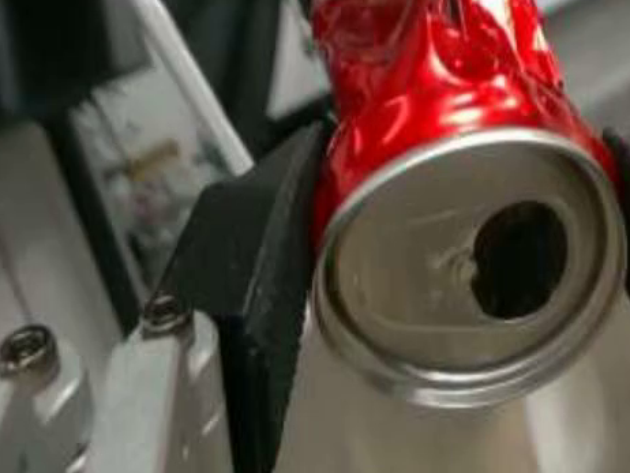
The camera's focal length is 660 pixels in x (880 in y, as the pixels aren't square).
viewer distance to pixel 48,27 (mm) ... 984
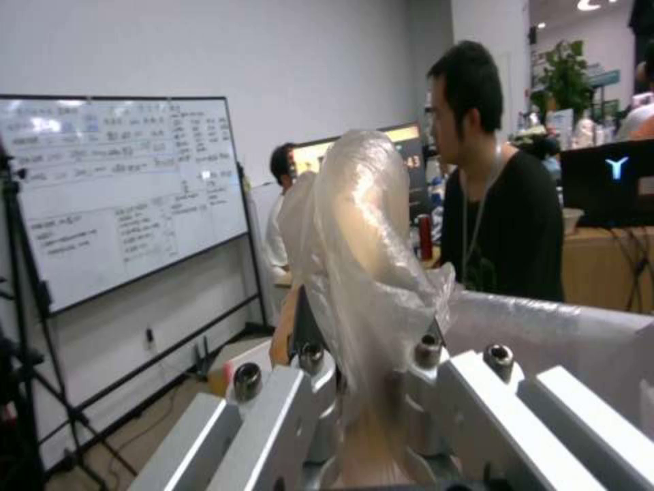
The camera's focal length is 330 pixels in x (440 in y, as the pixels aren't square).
viewer distance to pixel 266,39 (mm) ... 3199
